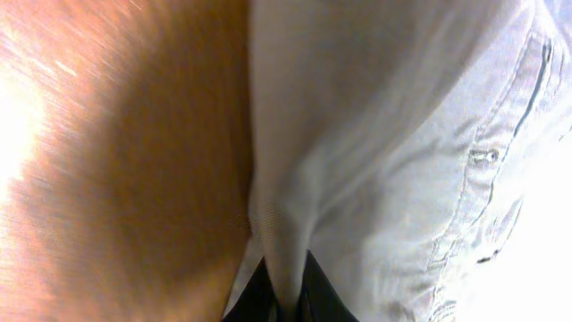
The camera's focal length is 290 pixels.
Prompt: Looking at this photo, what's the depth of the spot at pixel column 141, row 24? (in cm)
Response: The depth of the spot at pixel column 141, row 24 is 7.3cm.

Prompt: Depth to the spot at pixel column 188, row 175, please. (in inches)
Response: The camera is separated from the spot at pixel column 188, row 175 by 3.6in.

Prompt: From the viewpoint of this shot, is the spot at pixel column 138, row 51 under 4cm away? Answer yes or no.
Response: No.

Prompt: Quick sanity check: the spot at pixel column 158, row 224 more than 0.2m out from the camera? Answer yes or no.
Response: No.

